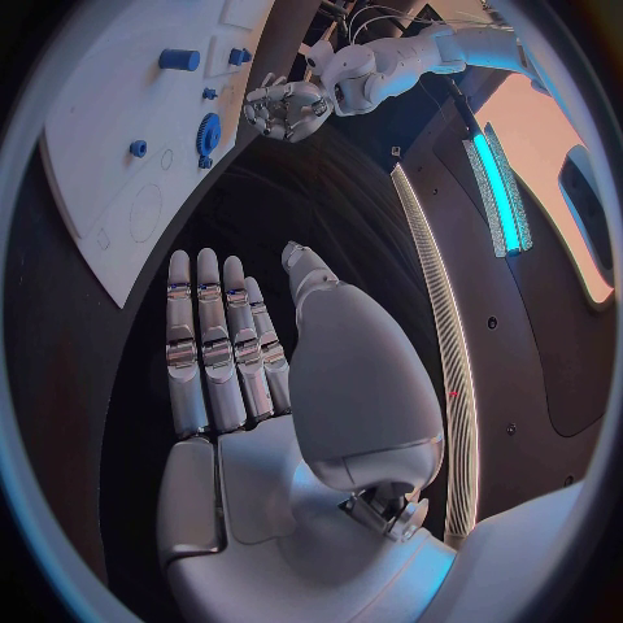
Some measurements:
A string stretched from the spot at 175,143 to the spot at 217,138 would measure 9.7 cm.
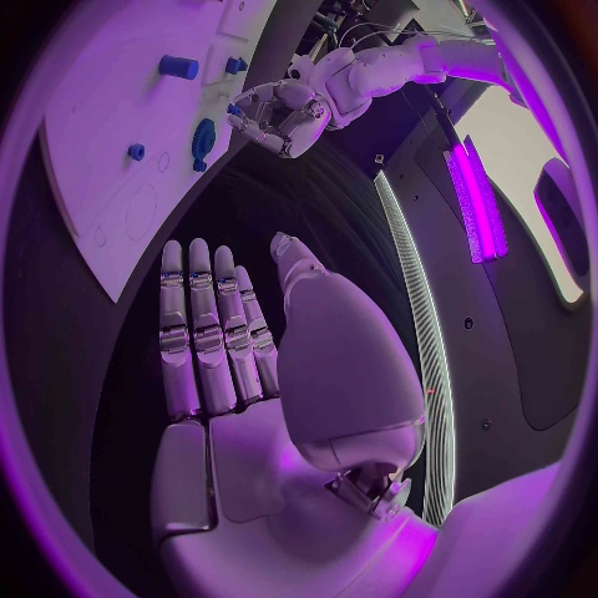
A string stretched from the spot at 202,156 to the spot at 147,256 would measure 17.1 cm.
